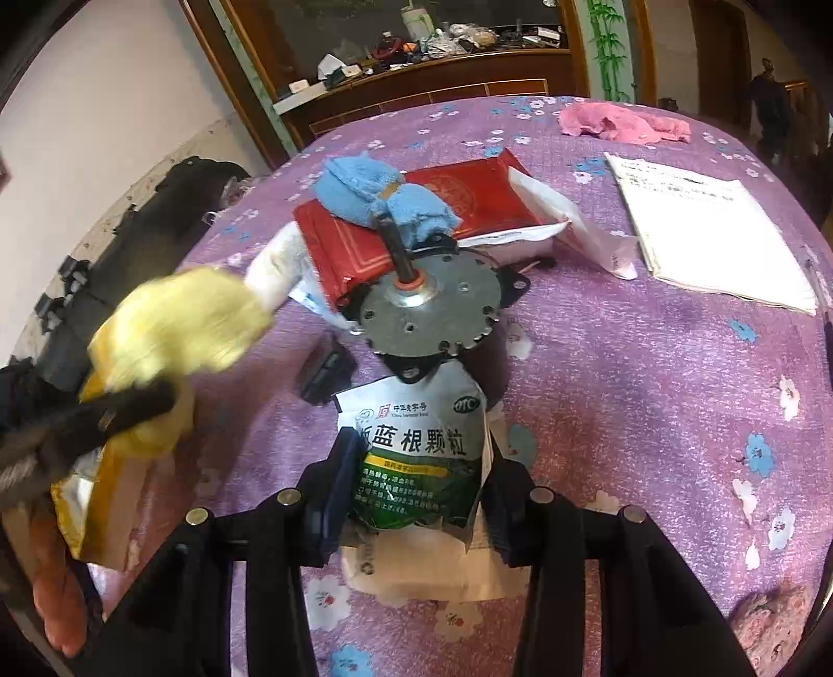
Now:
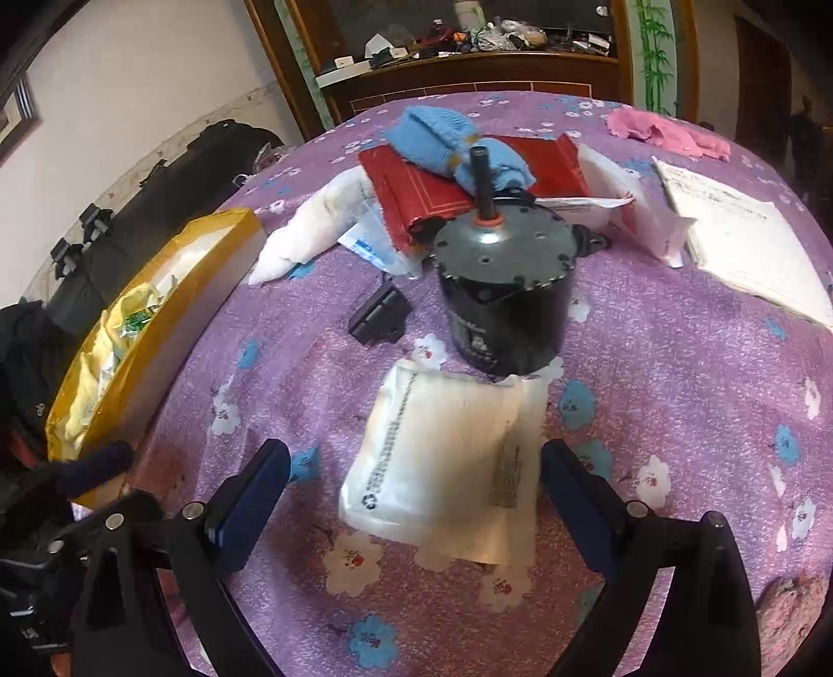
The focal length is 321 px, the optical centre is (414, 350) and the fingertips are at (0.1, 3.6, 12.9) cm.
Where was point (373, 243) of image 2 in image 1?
[320, 296]
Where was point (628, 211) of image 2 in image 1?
[569, 232]
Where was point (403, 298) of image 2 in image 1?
[348, 355]
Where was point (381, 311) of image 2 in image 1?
[326, 374]
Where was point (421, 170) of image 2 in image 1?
[349, 223]
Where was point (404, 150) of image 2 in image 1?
[330, 205]
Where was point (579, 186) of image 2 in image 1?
[523, 204]
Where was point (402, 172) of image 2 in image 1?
[331, 229]
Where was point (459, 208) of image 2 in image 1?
[389, 261]
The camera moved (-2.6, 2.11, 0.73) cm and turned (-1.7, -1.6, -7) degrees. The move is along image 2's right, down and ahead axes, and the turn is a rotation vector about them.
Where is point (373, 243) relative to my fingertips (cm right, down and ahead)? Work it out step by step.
In image 1: (320, 296)
Lens distortion: small
With the camera's turn undone = (320, 296) rotated by (1.7, 1.6, 7) degrees = (337, 276)
Parallax in x = 337 − 373 = -36 px
Pixels from centre = 337 − 414 = -77 px
Depth = (focal length × move right − pixels from centre × move ahead) ÷ parallax = (321 × (-2.6) − (-77) × 0.73) ÷ (-36) = (-834.6 − (-56.21)) ÷ (-36) = -778.39 ÷ (-36) = 21.6 cm
Right of the camera ≈ -2.9 cm
Down from the camera ≈ -7.5 cm
Offset = (right, down, depth) − fingertips = (-2.9, -7.5, 21.6) − (0.1, 3.6, 12.9) = (-3.0, -11.1, 8.7) cm
Would the fingertips close on that exact spot? no
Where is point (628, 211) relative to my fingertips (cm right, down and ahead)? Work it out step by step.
In image 1: (569, 232)
Lens distortion: too large to triangulate
Depth ≈ 13.5 cm
Right of the camera ≈ 11.7 cm
Down from the camera ≈ -7.7 cm
Offset = (right, down, depth) − fingertips = (11.7, -7.7, 13.5) − (0.1, 3.6, 12.9) = (11.6, -11.3, 0.6) cm
Would the fingertips close on that exact spot? no
